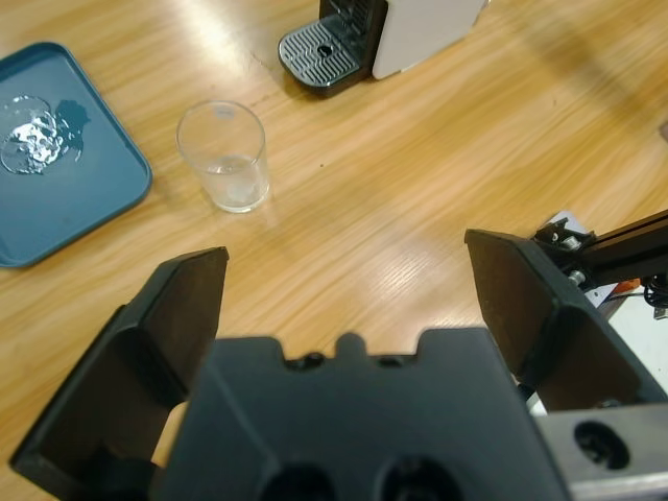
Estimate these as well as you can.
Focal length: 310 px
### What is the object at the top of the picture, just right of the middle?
It looks like part of a coffee machine, with a dark slotted drip tray and a pale side panel.

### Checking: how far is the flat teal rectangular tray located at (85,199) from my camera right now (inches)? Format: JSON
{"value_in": 12.2}

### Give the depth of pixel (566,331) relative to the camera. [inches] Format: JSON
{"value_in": 2.9}

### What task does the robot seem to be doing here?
Possibly handling a drinking glass

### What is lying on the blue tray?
A clear, shiny wet-looking patch

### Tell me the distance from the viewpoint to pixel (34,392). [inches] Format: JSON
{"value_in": 10.5}

